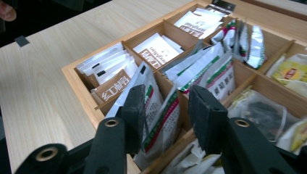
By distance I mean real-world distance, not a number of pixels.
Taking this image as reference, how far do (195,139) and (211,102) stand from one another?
62 millimetres

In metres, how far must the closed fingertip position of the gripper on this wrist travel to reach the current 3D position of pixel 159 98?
0.048

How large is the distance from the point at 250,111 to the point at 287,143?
0.037m

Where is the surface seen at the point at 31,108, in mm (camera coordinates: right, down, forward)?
(-190, 35, 244)

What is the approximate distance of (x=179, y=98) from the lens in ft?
0.484

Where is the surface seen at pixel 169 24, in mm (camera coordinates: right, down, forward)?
(22, -86, 220)

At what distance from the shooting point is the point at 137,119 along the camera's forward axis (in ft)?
0.240

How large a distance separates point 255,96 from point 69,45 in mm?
352

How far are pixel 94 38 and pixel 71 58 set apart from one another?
0.229 ft

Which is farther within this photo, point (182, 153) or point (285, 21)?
point (285, 21)

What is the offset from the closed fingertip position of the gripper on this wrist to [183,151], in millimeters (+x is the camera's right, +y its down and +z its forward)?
(15, 43, 9)

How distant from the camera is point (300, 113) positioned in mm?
133

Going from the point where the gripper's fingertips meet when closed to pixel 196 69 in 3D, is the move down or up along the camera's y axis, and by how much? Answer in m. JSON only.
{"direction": "up", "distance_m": 0.023}

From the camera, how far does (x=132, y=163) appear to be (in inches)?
3.72

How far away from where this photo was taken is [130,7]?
41.7cm

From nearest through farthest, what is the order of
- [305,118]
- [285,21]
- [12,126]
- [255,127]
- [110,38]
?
[255,127] → [305,118] → [285,21] → [12,126] → [110,38]

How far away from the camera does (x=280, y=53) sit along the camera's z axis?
0.544 ft

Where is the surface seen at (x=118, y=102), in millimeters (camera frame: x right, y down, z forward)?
(-25, 11, 114)

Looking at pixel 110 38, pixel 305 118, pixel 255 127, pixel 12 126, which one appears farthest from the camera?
pixel 110 38

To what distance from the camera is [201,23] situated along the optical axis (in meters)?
0.223

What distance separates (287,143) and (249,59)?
8.8cm

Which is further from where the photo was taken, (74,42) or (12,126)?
(74,42)

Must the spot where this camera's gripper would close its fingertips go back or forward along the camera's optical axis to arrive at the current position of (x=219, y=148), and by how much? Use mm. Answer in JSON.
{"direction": "back", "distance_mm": 40}

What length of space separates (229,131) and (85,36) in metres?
0.367

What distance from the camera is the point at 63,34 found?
0.368 metres

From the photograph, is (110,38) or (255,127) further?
(110,38)

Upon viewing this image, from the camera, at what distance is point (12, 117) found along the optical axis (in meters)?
0.238
